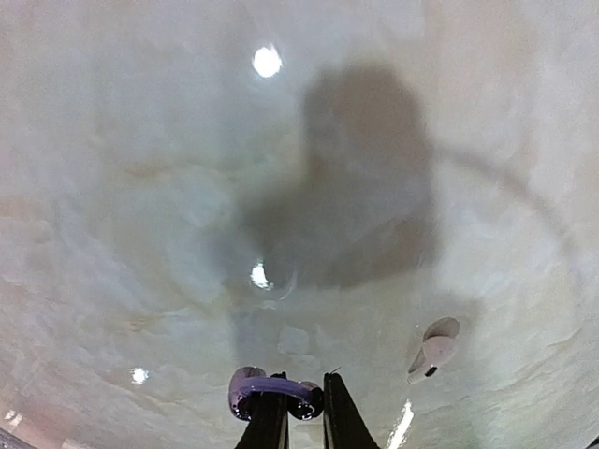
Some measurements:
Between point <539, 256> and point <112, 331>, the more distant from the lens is point <112, 331>.
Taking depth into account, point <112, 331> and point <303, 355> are 0.096 m apart.
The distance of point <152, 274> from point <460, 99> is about 0.134 m.
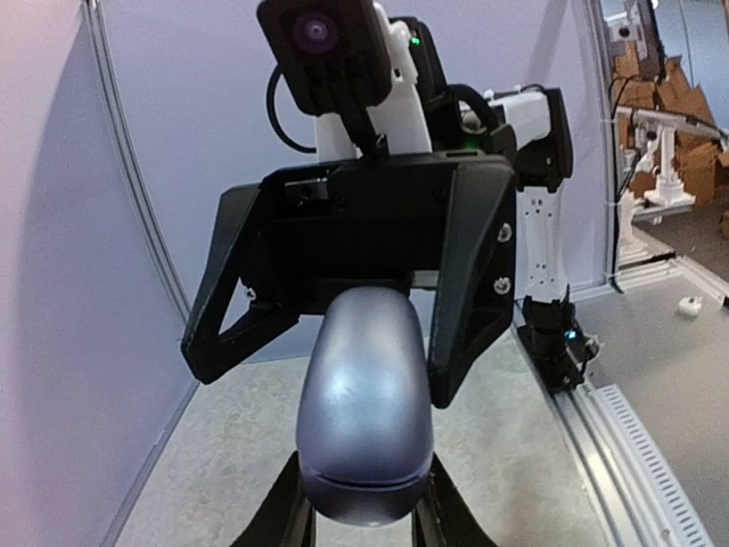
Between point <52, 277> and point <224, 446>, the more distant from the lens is point <224, 446>.
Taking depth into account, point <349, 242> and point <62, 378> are 0.608 m apart.
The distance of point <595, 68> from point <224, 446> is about 1.032 m.
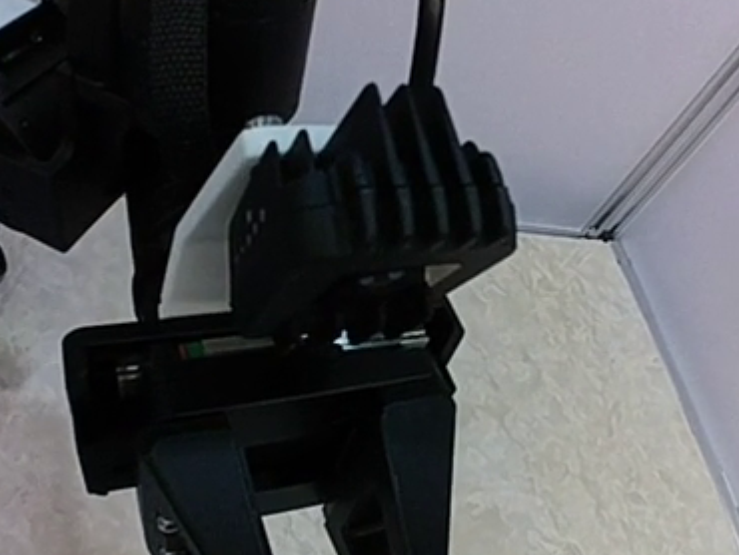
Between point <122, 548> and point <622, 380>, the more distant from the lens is point <622, 380>.
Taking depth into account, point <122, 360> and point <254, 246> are 0.060 m apart.
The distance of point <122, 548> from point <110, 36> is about 0.371 m.
